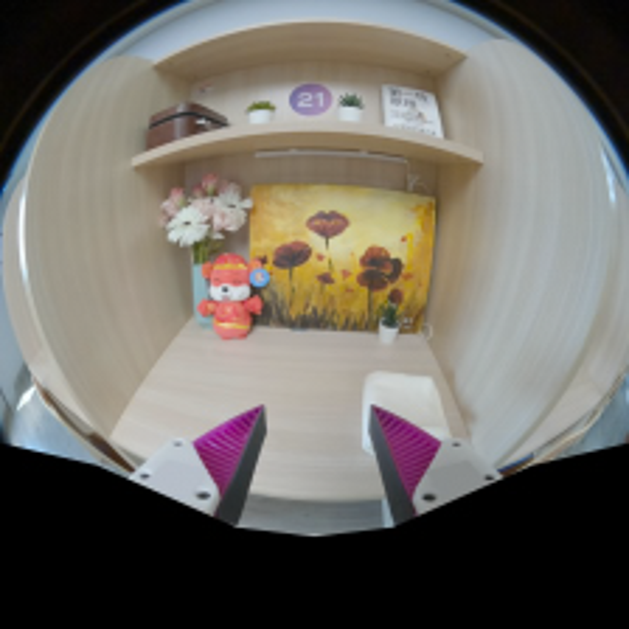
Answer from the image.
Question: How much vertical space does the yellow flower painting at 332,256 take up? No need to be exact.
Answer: It stands 0.37 meters high.

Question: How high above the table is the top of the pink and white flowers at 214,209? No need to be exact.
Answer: It reaches 0.40 meters.

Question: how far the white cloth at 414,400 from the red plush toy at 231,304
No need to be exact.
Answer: Somewhere around 0.49 meters.

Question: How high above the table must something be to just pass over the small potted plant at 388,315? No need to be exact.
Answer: Its top is 0.12 meters up.

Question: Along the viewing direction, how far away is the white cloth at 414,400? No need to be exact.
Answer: Close to 0.46 meters.

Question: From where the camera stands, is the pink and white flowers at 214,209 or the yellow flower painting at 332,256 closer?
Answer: The pink and white flowers is closest.

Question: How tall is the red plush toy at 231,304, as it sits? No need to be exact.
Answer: Its top is 0.20 meters up.

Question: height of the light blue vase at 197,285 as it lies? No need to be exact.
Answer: It stands 0.20 meters high.

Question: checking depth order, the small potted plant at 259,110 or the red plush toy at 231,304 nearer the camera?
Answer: The small potted plant is closer to the camera.

